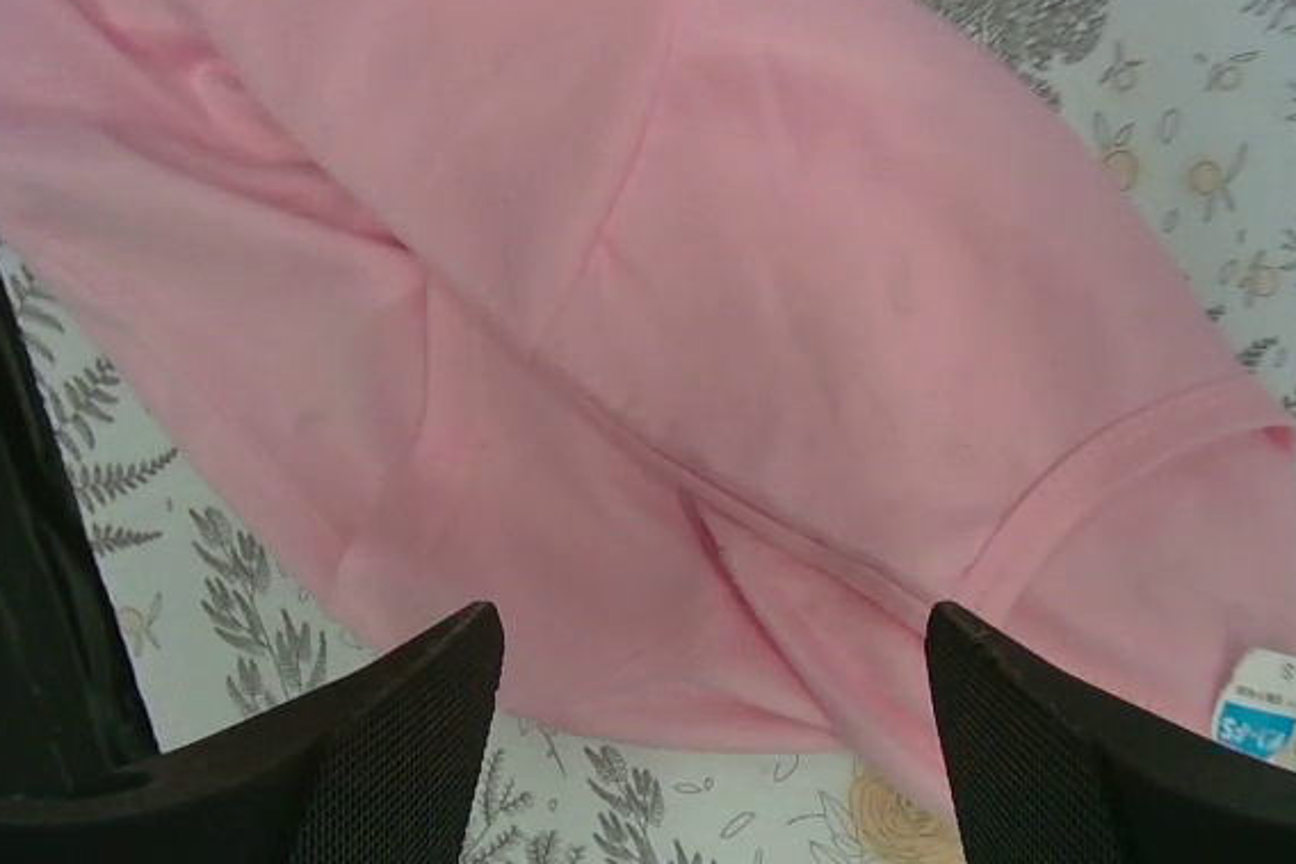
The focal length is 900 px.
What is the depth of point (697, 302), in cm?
23.0
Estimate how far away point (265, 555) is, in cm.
27.5
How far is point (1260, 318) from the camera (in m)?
0.252
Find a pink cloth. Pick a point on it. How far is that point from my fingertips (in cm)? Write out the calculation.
Where the fingertips would meet: pixel (711, 624), depth ≈ 14.9 cm
Pink cloth: pixel (665, 304), depth ≈ 23.0 cm
Forward = object depth − fingertip depth = 23.0 − 14.9 = 8.1 cm
Right of the fingertips ≈ -1.3 cm
Down from the fingertips ≈ -7.2 cm
Distance = √(forward² + right² + down²) = √(8.1² + (-1.3)² + (-7.2)²) = 10.9 cm
